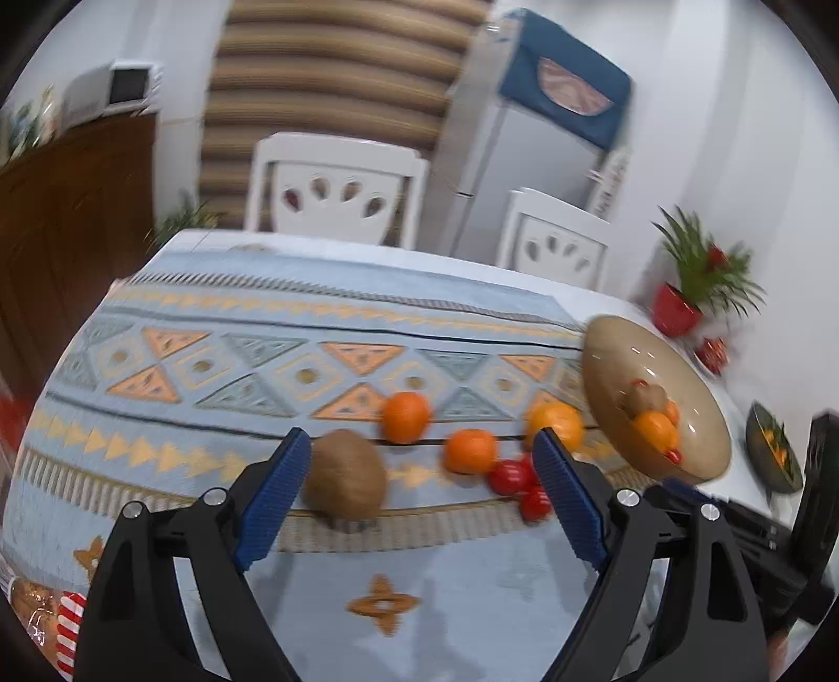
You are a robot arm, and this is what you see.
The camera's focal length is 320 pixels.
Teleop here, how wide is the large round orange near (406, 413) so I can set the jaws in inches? Close to 1.4 in.
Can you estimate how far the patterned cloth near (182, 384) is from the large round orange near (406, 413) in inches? Roughly 7.7 in in a straight line.
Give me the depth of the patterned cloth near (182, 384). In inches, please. The depth is 8.8 in.
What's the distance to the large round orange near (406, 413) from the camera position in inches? Maybe 9.4 in.
